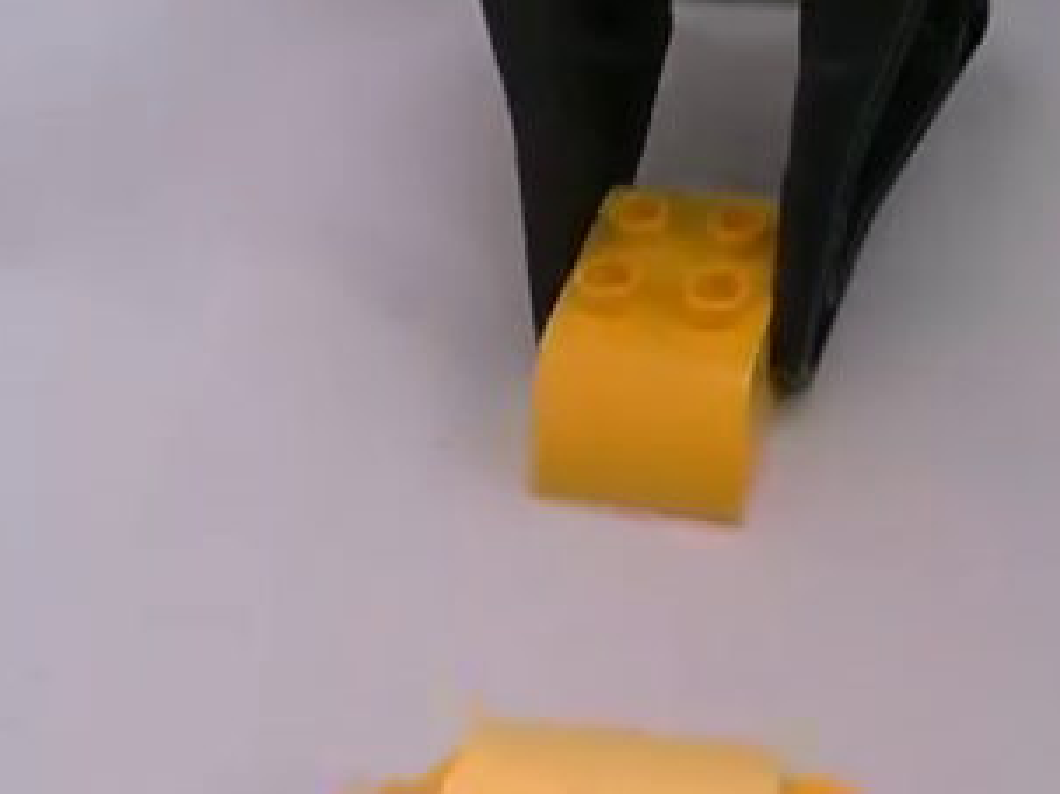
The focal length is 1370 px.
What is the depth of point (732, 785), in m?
0.13
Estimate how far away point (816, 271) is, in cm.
19.7
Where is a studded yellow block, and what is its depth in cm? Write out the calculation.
Pixel: (655, 341)
Edges: (544, 334), (763, 364)
Size in pixels = √((763 − 544)² + (364 − 334)²) = 221 px
Real size ≈ 3.2 cm
Distance = focal length × real size ÷ size in pixels = 1370 × 3.2 ÷ 221 = 19.8 cm
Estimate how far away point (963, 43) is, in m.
0.23
